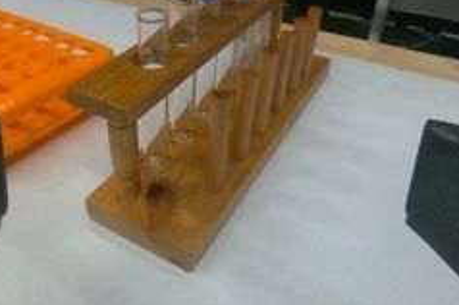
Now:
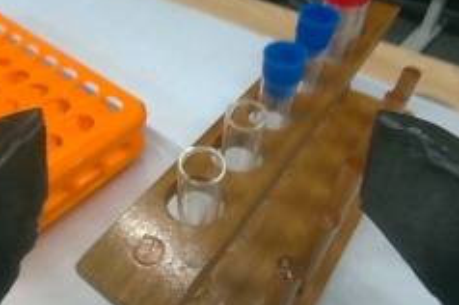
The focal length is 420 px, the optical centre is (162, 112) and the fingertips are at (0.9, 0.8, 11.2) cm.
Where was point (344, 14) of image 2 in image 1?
out of view
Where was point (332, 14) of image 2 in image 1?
out of view
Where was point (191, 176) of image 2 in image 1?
[150, 51]
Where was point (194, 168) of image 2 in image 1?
[152, 47]
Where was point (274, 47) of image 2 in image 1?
out of view
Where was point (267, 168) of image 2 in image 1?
[203, 43]
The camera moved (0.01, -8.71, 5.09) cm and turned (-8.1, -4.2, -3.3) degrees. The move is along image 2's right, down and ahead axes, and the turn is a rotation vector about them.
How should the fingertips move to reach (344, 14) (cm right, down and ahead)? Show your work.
Match in image 1: out of view, so can't triangulate
Depth ≈ 19.0 cm
Right of the camera = (x − centre x) × depth ÷ focal length = (344 − 162) × 19.0 ÷ 420 = 8.2 cm
Down from the camera = (y − centre y) × depth ÷ focal length = (14 − 112) × 19.0 ÷ 420 = -4.4 cm
From the fingertips = (right, down, depth) − fingertips = (8.2, -4.4, 19.0) − (0.9, 0.8, 11.2) = (7.3, -5.2, 7.8) cm
Between the fingers? no
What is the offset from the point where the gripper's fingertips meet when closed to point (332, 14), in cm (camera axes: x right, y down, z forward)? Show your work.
Match in image 1: out of view, so can't triangulate
Depth ≈ 17.2 cm
Right of the camera = (x − centre x) × depth ÷ focal length = (332 − 162) × 17.2 ÷ 420 = 7.0 cm
Down from the camera = (y − centre y) × depth ÷ focal length = (14 − 112) × 17.2 ÷ 420 = -4.0 cm
From the fingertips = (right, down, depth) − fingertips = (7.0, -4.0, 17.2) − (0.9, 0.8, 11.2) = (6.1, -4.8, 6.0) cm
Between the fingers? no
